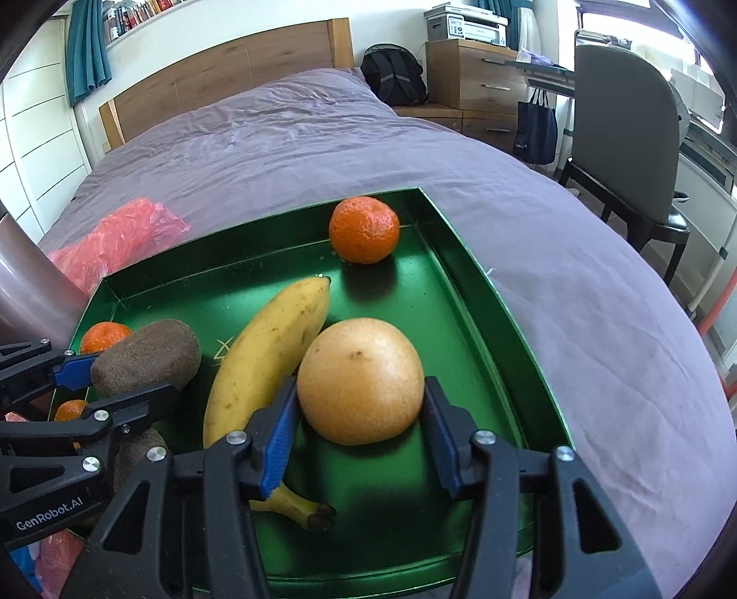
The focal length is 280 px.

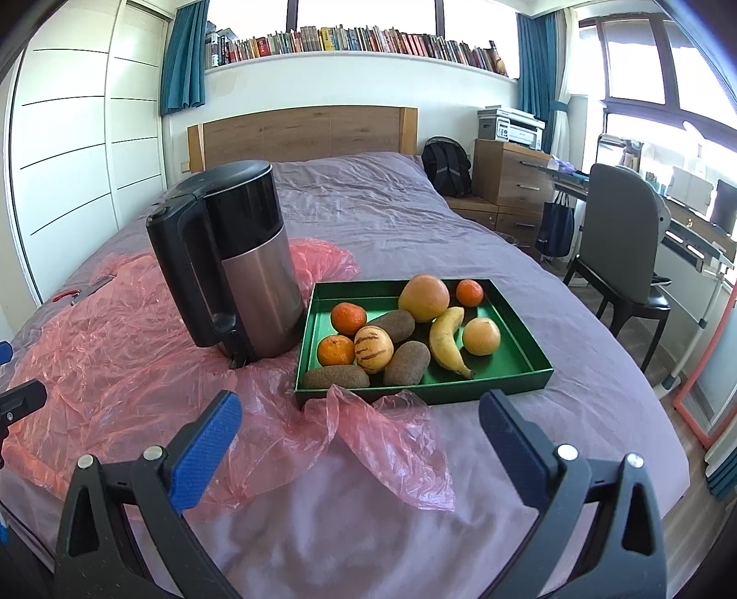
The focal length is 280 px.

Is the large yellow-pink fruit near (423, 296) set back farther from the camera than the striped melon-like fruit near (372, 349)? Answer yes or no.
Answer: yes
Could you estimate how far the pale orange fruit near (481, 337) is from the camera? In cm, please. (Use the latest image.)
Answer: 33.6 centimeters
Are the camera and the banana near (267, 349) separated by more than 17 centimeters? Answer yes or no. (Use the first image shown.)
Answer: no
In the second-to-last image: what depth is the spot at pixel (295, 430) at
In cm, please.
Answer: 10.2 centimeters
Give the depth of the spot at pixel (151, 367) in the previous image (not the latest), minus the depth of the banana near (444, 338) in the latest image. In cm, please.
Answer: -23.0 centimeters
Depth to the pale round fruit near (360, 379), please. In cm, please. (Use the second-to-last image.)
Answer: 8.9 centimeters
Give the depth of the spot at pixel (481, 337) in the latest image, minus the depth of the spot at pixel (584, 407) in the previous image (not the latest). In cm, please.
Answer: 23.4 centimeters
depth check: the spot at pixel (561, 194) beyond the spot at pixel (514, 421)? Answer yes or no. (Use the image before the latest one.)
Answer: yes
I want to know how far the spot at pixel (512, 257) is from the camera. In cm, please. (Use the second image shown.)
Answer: 62.8 centimeters
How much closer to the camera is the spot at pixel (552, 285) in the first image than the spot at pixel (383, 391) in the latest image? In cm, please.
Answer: 12.0 centimeters
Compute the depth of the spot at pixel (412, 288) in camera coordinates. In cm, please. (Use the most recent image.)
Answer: 38.6 centimeters
